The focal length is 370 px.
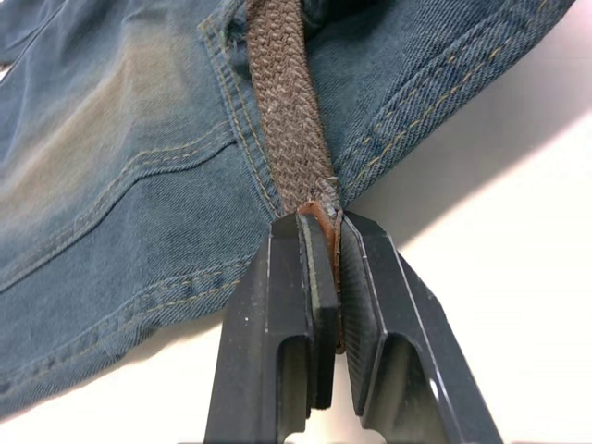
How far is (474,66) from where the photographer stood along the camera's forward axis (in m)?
0.087

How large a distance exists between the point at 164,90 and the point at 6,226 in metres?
0.131

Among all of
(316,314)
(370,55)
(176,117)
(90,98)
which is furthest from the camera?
(90,98)

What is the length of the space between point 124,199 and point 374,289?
122mm

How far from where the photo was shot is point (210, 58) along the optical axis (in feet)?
0.488

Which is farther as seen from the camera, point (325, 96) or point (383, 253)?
point (325, 96)

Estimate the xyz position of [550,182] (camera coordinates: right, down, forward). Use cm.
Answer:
(7.1, -1.1, 10.0)

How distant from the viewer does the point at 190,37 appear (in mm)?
162

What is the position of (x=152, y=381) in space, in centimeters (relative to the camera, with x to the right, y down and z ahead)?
(-5.7, 6.3, 14.2)

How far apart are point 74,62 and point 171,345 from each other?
20.4cm

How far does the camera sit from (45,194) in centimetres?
19.9

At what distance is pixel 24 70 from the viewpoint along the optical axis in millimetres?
260

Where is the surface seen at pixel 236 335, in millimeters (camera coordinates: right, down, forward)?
(-10, 19, 61)

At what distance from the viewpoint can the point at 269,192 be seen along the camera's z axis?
116 millimetres

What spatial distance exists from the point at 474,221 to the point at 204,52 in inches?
4.89

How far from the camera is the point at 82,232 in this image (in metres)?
0.169

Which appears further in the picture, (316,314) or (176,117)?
(176,117)

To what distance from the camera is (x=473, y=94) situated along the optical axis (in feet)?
0.297

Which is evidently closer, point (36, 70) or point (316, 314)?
point (316, 314)

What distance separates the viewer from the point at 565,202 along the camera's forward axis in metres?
0.098

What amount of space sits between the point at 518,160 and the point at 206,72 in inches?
4.66

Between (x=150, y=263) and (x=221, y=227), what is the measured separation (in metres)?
0.031

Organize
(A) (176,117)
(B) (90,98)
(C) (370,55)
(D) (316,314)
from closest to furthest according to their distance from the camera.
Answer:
(D) (316,314)
(C) (370,55)
(A) (176,117)
(B) (90,98)
